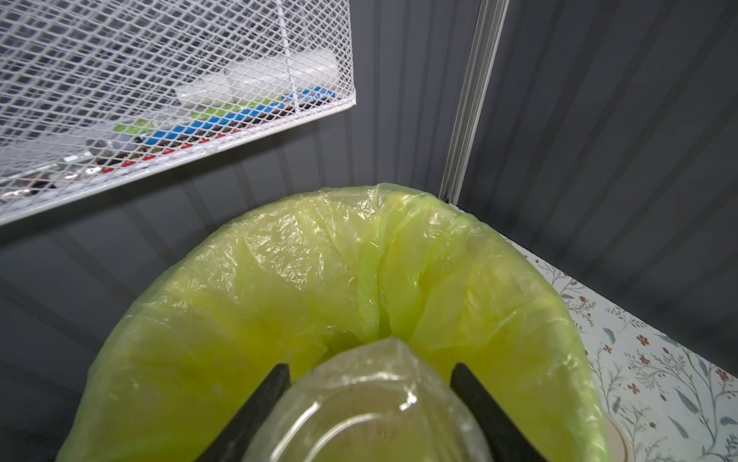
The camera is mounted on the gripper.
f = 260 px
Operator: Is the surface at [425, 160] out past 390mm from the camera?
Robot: yes
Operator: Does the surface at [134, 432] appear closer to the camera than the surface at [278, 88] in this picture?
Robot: yes
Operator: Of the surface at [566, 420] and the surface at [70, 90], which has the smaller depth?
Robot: surface at [566, 420]
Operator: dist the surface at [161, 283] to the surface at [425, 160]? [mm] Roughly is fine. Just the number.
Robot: 520
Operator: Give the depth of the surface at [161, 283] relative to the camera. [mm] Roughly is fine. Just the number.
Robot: 174
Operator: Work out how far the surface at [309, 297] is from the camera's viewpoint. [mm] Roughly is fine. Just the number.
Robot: 247
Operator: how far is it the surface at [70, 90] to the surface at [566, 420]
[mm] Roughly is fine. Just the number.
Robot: 348
